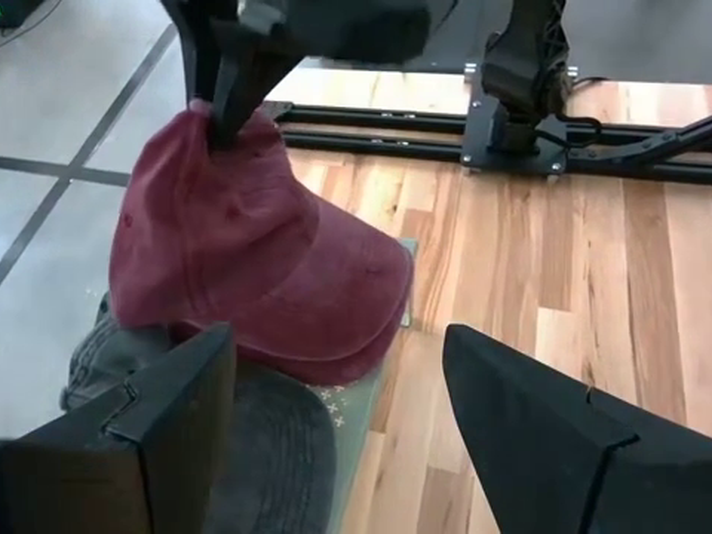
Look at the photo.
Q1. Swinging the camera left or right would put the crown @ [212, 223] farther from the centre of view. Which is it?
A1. Right

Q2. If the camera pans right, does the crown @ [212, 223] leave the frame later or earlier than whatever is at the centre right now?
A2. Earlier

